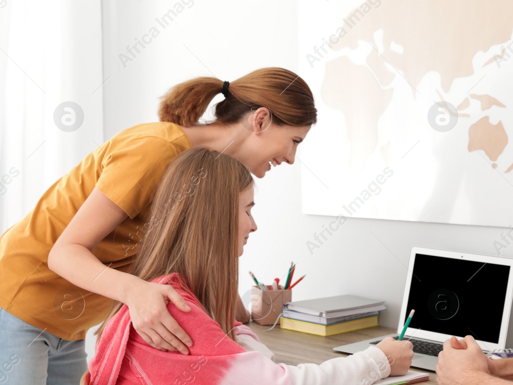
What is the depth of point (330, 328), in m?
1.908
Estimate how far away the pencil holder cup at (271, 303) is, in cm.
203.3
